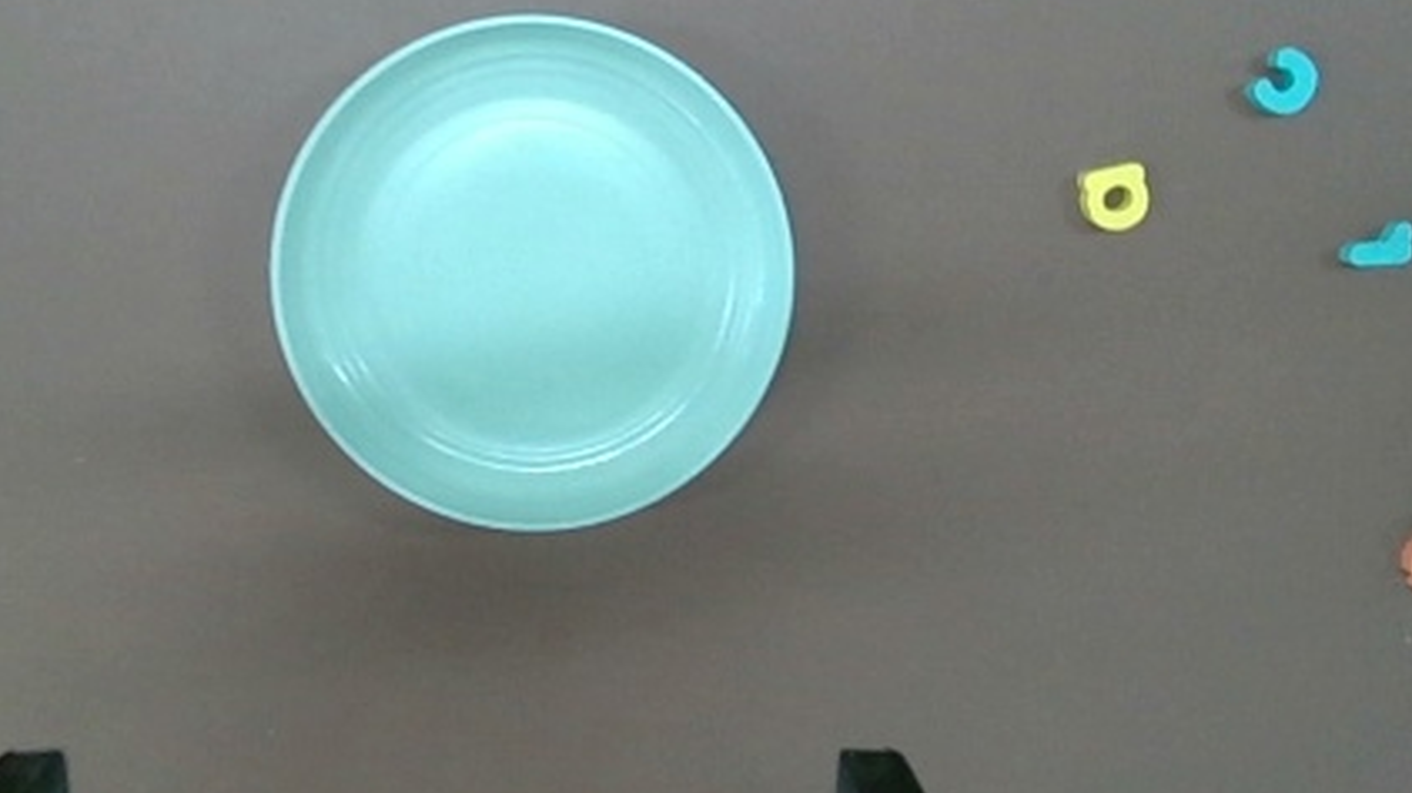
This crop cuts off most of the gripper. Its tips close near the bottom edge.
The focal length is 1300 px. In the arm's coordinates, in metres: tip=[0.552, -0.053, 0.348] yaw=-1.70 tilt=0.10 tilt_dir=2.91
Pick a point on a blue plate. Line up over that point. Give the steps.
Blue plate: pixel (533, 266)
Spot straight below the gripper: (521, 283)
Gap right in the image: about 0.005 m
Gap up in the image: about 0.007 m
Image right, in the arm's axes = (cos(yaw), sin(yaw)) = (cos(-1.70), sin(-1.70)) = (-0.129, -0.992)
Image up, in the arm's axes = (-sin(yaw), cos(yaw)) = (0.992, -0.129)
Move = gap right * image right + gap up * image up = 0.005 * (-0.129, -0.992) + 0.007 * (0.992, -0.129) = (0.006, -0.006) m
Goal = tip + move = (0.552, -0.053) + (0.006, -0.006) = (0.558, -0.059) m
Length of the move = sqrt(0.006^2 + (-0.006)^2) = 0.008 m
Lined up before moving (within 0.02 m)? 0.008 < 0.02, so yes
